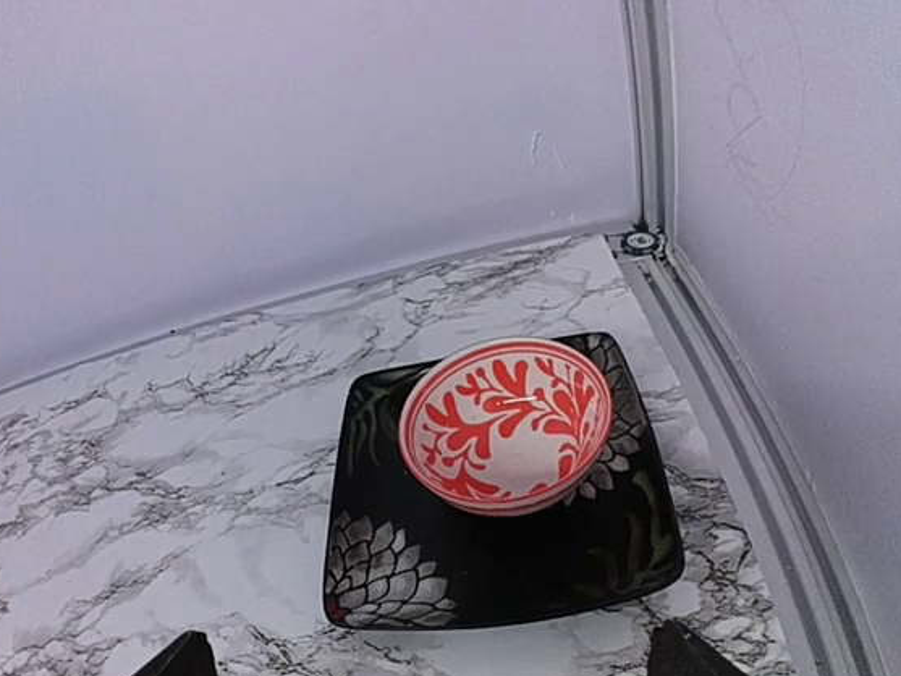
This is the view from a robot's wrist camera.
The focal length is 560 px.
Sideways direction to move the gripper away from the red patterned bowl at (503, 424)? left
What should the robot do to move the red patterned bowl at (503, 424) to where the black tray at (414, 561) is? Give the distances along the camera's left/right, up/down and forward/back. Answer in centimetres. left 5.3; down 7.6; back 3.2
